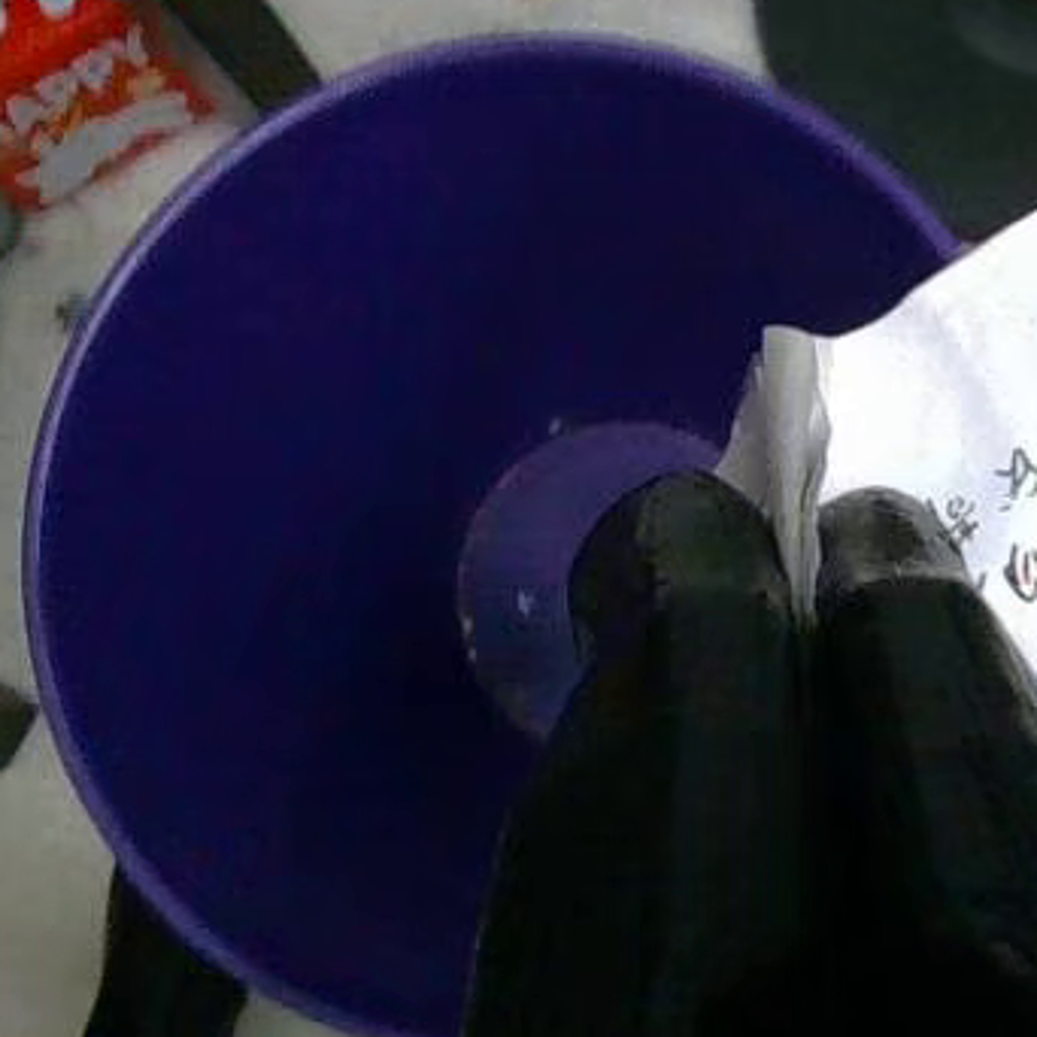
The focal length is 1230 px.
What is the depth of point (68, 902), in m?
0.591
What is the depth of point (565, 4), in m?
0.632
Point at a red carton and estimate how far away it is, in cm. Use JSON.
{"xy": [13, 56], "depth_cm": 53.3}
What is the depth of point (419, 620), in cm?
54.1
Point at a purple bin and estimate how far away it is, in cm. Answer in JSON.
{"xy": [316, 307], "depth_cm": 38.0}
